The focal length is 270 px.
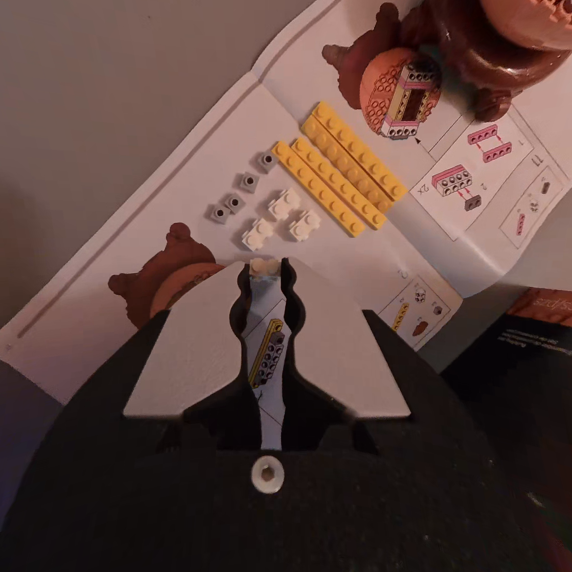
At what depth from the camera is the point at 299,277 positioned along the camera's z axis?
0.365 feet

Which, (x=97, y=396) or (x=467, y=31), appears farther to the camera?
(x=467, y=31)

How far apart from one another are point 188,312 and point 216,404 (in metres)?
0.04

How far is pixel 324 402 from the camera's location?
0.218 feet

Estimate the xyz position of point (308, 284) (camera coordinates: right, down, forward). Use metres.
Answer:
(0.008, -0.001, 0.108)

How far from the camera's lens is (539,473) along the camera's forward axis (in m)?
0.11

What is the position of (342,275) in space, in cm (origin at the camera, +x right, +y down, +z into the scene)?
(3.1, -0.6, 15.9)

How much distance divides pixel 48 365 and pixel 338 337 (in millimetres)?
154

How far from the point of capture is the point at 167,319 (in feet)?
0.29

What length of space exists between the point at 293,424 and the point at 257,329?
0.06 meters

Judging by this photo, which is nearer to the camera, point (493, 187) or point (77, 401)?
point (77, 401)

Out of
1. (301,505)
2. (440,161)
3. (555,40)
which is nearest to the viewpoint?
(301,505)

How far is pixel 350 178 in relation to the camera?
0.15m

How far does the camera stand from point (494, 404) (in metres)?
0.14

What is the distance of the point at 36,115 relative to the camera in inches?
4.96

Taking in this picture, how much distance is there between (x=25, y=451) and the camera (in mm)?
140

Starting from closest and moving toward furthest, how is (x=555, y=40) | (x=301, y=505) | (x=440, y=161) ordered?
(x=301, y=505) < (x=555, y=40) < (x=440, y=161)

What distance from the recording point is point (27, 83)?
12.4 centimetres

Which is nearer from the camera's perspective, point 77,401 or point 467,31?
point 77,401

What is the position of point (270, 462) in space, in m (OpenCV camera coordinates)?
(-0.003, 0.033, 0.052)

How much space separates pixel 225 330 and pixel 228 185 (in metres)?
0.09

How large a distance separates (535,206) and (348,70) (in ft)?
0.44

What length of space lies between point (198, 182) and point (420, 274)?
13.6cm
